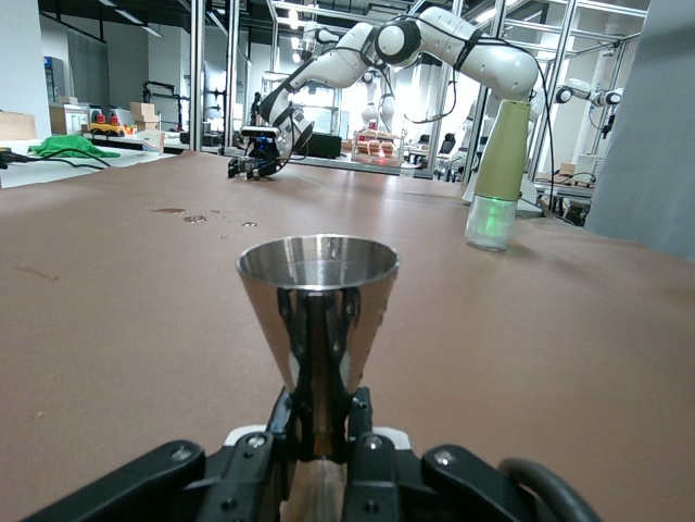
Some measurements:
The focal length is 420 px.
**What's the distance to pixel <356, 397> from the camera position? Don't use digits.**
Fifteen centimetres

**If I'm looking through this camera, how far away is pixel <371, 284>? Don't use digits.**
Ten centimetres

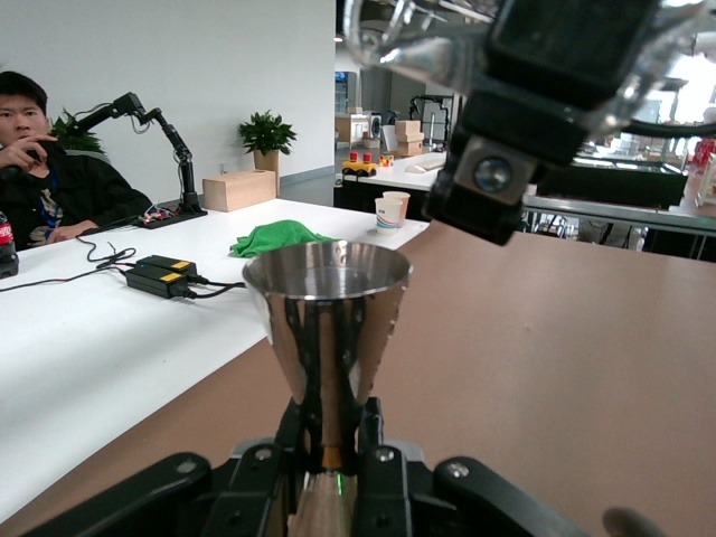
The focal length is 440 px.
**What's the distance to pixel <596, 86> from the camera position? Don't use digits.**
Fifteen centimetres

**If I'm looking through this camera, how far away is pixel <386, 284>? Don't use digits.**
Thirteen centimetres

